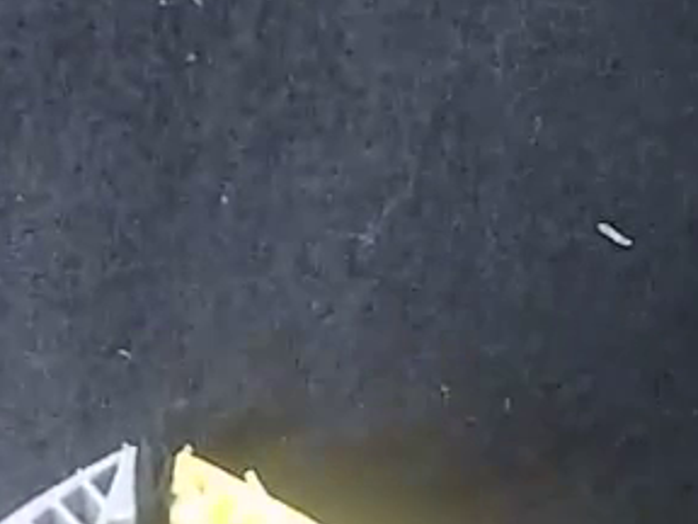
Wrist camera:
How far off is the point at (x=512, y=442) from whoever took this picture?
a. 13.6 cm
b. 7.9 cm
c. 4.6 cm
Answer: a. 13.6 cm
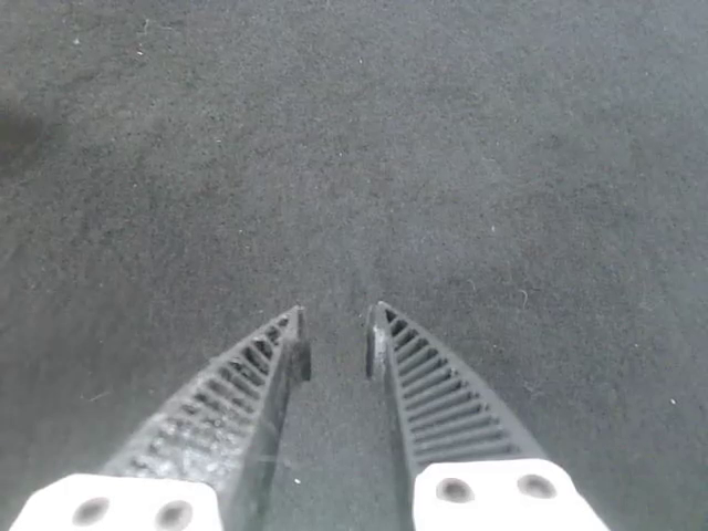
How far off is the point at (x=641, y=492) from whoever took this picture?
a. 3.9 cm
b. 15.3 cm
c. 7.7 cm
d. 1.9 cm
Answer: b. 15.3 cm
